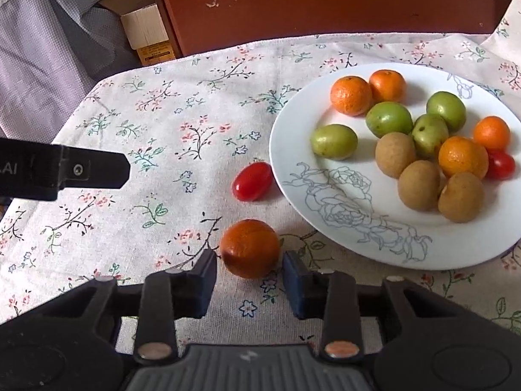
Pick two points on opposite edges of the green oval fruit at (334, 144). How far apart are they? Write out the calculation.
True size ≈ 2.3 cm
Edge pixels: (334, 124), (334, 159)
Size in pixels = 159 - 124 = 35 px
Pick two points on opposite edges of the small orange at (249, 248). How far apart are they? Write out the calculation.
True size ≈ 3.1 cm
Edge pixels: (240, 276), (259, 220)
Size in pixels = √((259 - 240)² + (276 - 220)²) = 59 px
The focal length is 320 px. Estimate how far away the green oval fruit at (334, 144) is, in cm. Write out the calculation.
Distance = focal length · true size / size in pixels = 320 · 2.3 / 35 = 21.0 cm
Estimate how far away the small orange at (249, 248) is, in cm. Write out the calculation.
Distance = focal length · true size / size in pixels = 320 · 3.1 / 59 = 16.8 cm
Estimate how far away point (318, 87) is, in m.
0.263
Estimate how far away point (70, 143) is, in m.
0.319
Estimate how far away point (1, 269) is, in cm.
21.0
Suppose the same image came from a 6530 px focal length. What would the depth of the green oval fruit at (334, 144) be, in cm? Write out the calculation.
Distance = focal length · true size / size in pixels = 6530 · 2.3 / 35 = 429.1 cm
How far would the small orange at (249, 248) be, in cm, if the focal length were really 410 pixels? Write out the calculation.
Distance = focal length · true size / size in pixels = 410 · 3.1 / 59 = 21.5 cm
